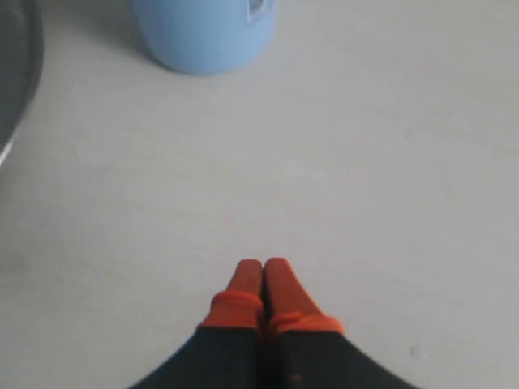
The along-axis distance from the fingertips to the blue bottle at x=197, y=36 works out to 119 millimetres.
Getting the TCP in line with the blue bottle at x=197, y=36 takes 31 millimetres left and 70 millimetres up.
